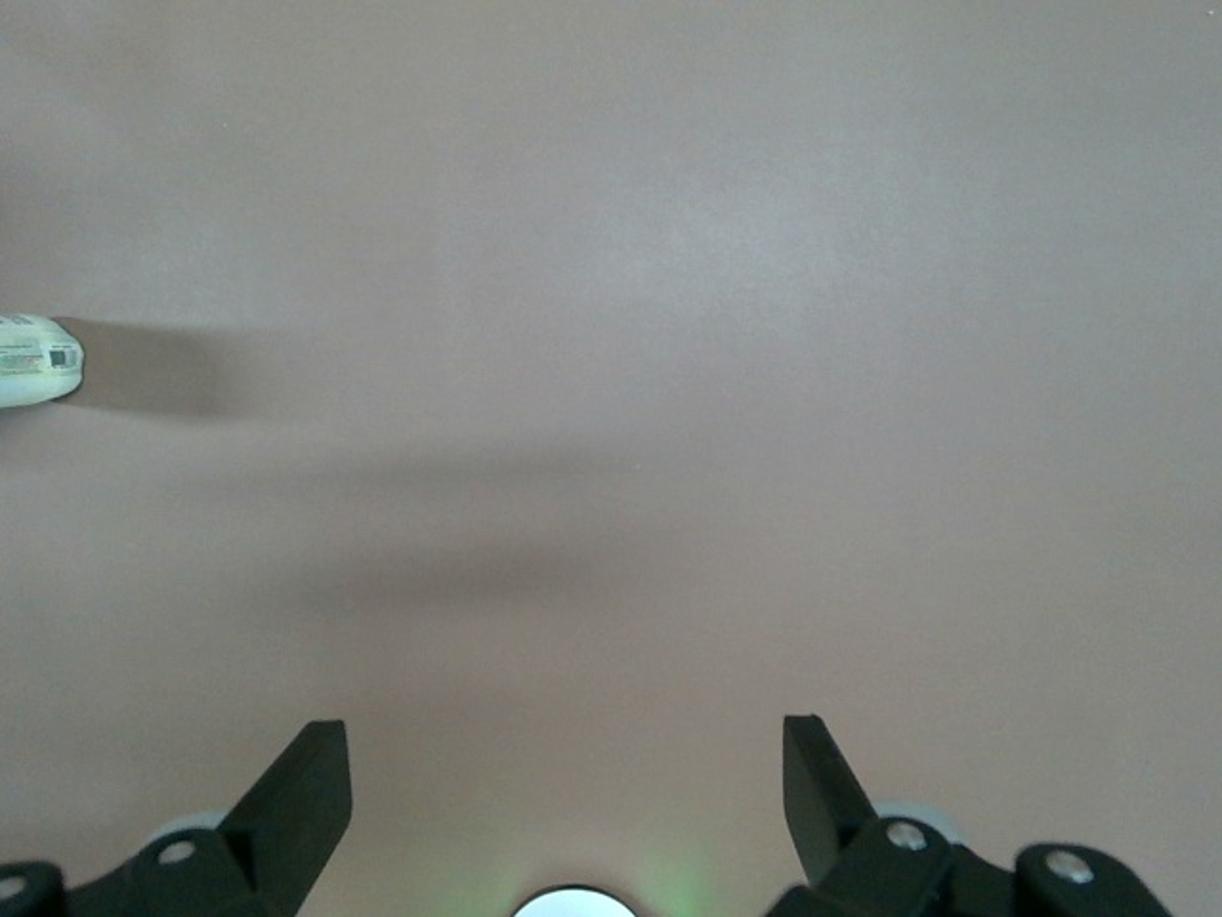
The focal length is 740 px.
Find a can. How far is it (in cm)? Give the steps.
Pixel: (35, 362)
Endpoints: (42, 318), (42, 402)
Size in the image = 402 - 318 = 84 px
Real size ≈ 6.8 cm
Distance = focal length · real size / size in the image = 740 · 6.8 / 84 = 59.9 cm
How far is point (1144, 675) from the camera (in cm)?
67.7
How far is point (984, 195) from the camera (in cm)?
60.5
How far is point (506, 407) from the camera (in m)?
0.640
